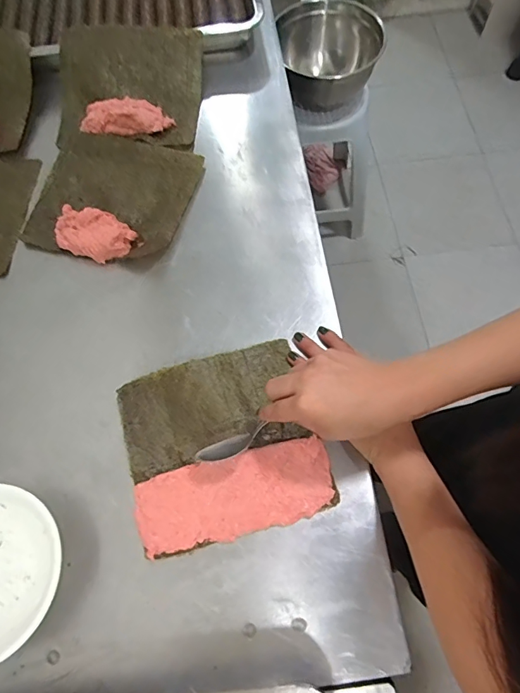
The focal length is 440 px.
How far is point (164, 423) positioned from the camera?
0.47m

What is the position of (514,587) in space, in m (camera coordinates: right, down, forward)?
(0.176, 0.167, 0.302)

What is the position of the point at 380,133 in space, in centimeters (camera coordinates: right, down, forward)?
(47.5, -84.1, 172.1)

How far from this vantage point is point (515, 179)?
1.54 metres

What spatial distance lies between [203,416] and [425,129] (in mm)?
1737

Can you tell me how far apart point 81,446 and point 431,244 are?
52.75 inches

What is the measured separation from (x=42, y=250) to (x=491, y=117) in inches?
72.24

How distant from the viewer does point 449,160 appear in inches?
61.64

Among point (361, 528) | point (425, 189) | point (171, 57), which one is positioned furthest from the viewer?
point (425, 189)

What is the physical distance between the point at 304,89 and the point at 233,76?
44.9 centimetres

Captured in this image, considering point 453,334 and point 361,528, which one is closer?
point 361,528

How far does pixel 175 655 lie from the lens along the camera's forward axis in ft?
1.27

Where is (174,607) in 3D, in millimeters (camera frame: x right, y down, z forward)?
(-78, 239, 401)

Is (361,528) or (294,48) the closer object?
(361,528)

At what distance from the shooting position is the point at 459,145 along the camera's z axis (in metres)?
1.71

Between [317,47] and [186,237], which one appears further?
[317,47]

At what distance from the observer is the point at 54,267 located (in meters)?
0.54

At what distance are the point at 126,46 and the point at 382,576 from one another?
74.5 centimetres

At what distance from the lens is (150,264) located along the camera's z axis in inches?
21.22

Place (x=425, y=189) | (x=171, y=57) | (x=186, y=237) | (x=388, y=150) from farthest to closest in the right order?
(x=388, y=150) > (x=425, y=189) > (x=171, y=57) > (x=186, y=237)

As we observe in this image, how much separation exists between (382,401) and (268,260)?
266mm

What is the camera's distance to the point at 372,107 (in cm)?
179.9

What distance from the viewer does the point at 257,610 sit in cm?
40.1
